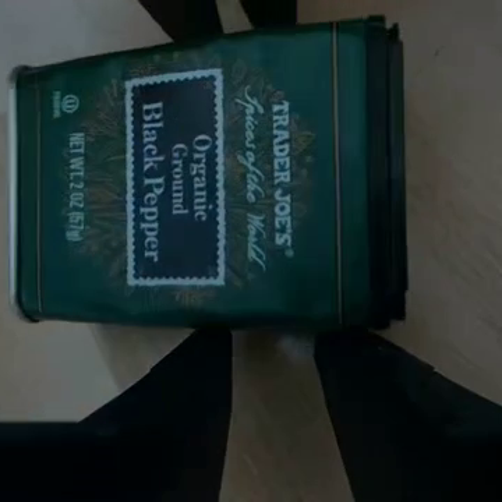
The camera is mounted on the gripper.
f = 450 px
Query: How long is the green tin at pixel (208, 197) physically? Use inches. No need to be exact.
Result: ~3 inches
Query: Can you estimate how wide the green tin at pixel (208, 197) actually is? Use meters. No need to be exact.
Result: ~0.05 meters
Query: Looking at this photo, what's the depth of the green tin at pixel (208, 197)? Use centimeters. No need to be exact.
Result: ~8 centimeters
